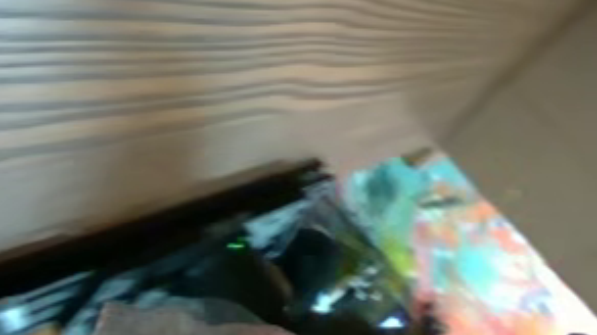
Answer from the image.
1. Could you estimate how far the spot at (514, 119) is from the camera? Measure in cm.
I'd say 67.0 cm.
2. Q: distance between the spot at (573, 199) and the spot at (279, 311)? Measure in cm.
The distance is about 36.8 cm.
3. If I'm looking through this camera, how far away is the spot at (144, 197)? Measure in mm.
Roughly 366 mm from the viewpoint.
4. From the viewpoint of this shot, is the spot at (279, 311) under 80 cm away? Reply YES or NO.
YES.
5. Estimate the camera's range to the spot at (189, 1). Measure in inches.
9.0 in.
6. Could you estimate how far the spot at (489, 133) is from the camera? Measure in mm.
Depth: 682 mm.
